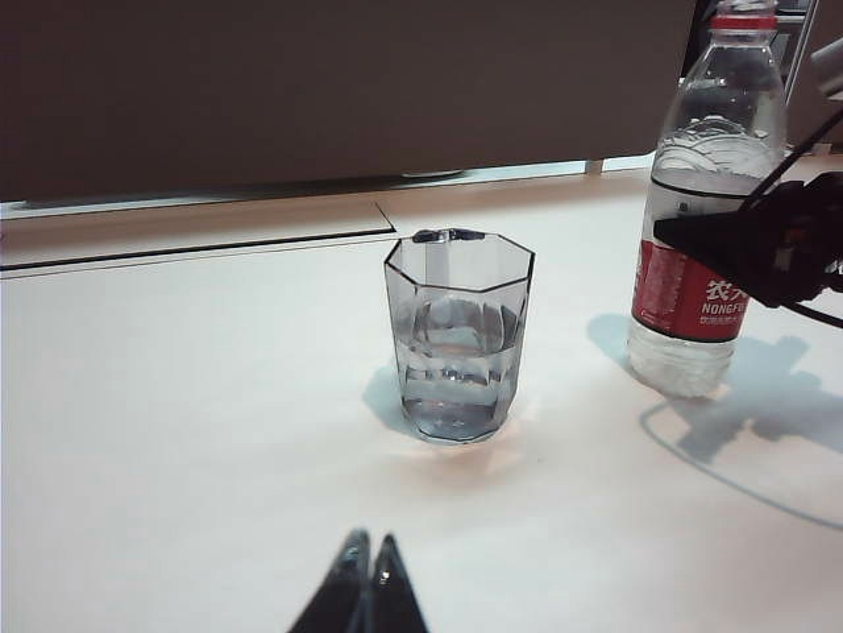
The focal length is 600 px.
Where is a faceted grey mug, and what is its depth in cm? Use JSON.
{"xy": [457, 343], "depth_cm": 30.4}
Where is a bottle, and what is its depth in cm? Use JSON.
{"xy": [705, 145], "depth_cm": 31.7}
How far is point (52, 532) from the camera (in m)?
0.28
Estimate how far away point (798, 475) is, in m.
0.33
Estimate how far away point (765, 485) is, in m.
0.32
